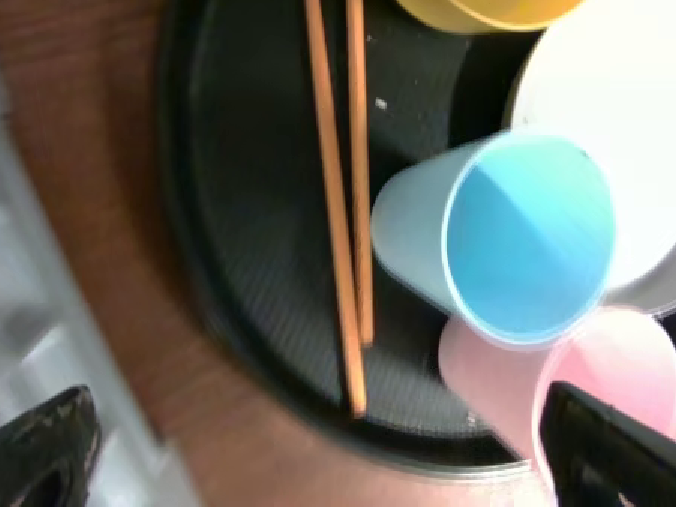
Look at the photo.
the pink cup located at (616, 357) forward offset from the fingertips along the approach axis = 9.0 centimetres
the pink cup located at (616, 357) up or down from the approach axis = down
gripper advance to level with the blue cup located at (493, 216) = 13.7 centimetres
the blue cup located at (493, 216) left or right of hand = right
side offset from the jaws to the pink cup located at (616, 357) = 12.5 centimetres right
